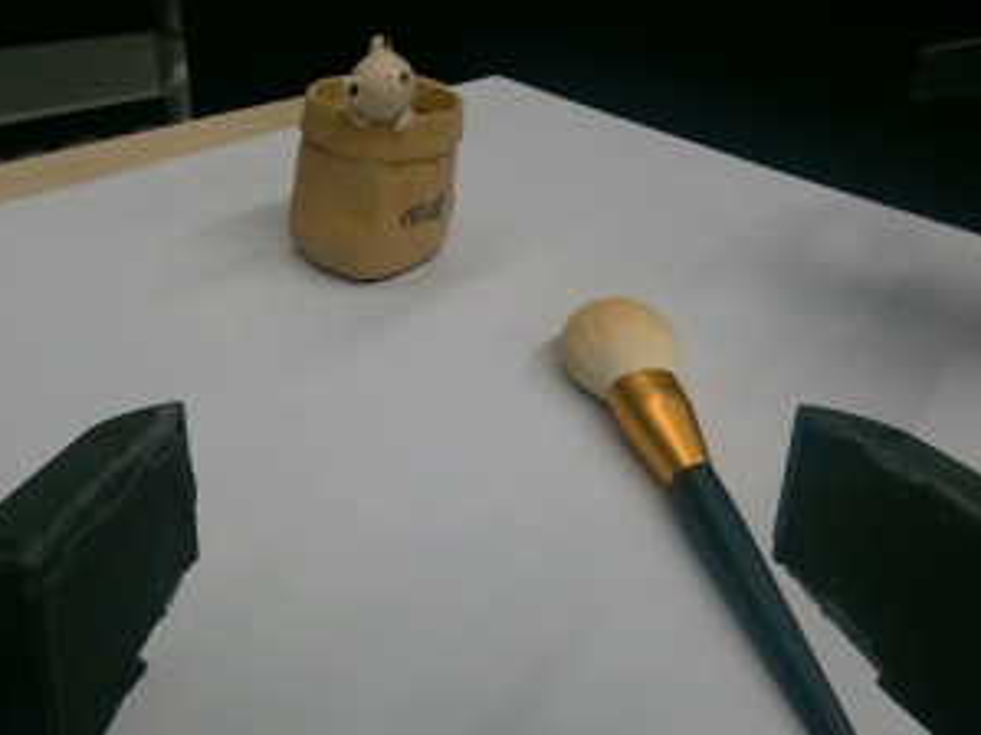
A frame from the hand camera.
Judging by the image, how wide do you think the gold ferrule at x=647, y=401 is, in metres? Close to 0.026 metres.
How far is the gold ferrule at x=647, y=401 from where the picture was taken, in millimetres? 264 millimetres.
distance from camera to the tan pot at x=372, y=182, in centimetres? 31.6 centimetres.
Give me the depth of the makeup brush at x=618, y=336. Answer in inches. It's 11.1 inches away.
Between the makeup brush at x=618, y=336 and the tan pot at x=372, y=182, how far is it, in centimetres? About 12.7 centimetres, straight-line.
